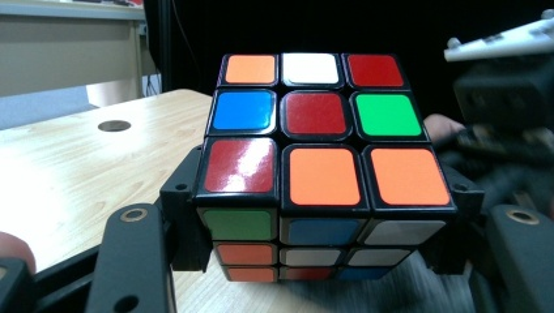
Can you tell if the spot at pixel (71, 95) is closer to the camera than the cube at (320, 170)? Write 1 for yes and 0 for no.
0
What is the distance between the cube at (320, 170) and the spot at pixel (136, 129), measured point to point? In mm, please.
approx. 464mm
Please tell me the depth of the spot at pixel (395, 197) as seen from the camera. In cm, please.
approx. 6.8cm
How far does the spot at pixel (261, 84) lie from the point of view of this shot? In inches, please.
approx. 3.6in
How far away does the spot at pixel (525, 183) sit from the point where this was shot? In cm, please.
approx. 12.1cm
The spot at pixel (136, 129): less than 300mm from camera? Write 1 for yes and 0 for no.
0
